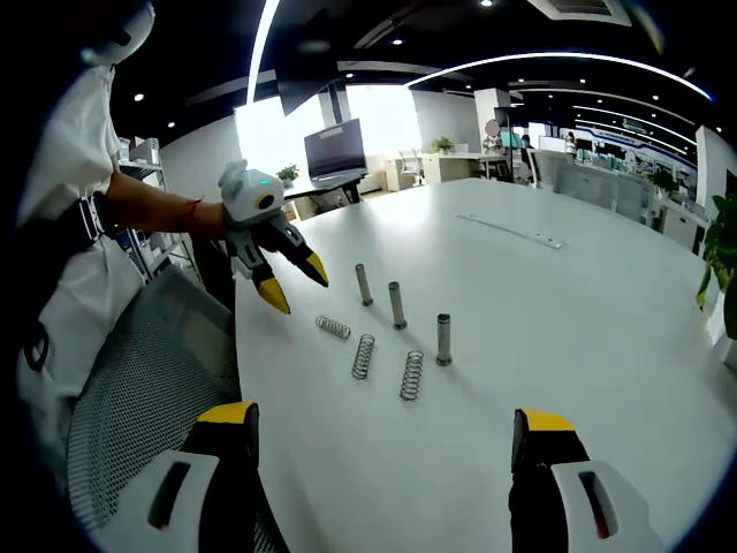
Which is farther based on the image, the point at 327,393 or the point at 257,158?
the point at 257,158

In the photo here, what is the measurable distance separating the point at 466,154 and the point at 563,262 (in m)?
3.950

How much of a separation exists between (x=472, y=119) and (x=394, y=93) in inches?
86.51

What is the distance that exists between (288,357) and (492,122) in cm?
457.2

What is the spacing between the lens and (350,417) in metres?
0.198

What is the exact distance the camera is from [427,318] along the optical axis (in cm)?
29.4

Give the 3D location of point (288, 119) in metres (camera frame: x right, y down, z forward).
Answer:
(-1.563, -2.992, 3.157)

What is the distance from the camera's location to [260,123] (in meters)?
2.973

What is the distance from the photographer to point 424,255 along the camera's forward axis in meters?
0.438

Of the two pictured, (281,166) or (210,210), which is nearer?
(210,210)

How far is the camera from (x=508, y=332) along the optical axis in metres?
0.249

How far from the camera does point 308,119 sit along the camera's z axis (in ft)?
10.837

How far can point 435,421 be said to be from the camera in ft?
0.601

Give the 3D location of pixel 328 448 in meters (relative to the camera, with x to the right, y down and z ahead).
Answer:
(-0.043, 0.130, 0.174)

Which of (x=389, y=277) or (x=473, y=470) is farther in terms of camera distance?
(x=389, y=277)

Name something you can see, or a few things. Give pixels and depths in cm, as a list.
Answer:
- pins (397, 304): 26.8 cm

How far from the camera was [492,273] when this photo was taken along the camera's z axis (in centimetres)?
35.3

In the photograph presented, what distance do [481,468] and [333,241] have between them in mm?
548
